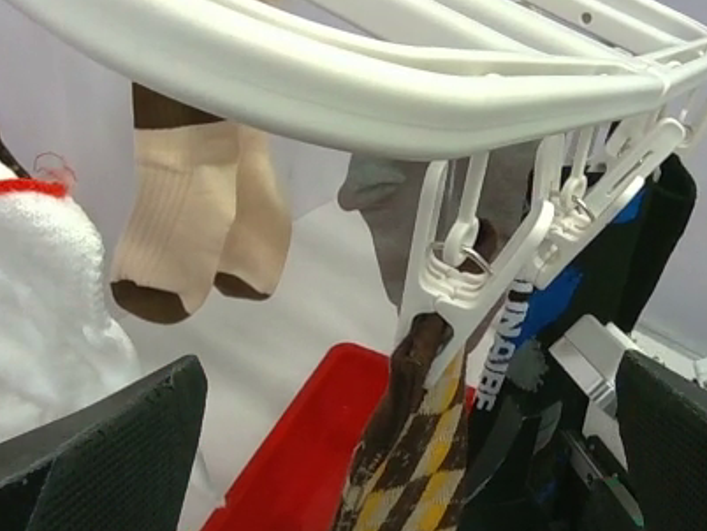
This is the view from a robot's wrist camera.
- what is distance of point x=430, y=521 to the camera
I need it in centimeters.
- around 22.6 cm
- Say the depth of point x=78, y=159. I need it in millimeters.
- around 665 mm
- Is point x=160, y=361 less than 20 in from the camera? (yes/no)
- no
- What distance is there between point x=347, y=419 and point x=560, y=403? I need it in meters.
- around 0.403 m
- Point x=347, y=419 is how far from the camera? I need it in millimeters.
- around 701 mm
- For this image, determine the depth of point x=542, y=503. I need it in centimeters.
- around 32.6 cm
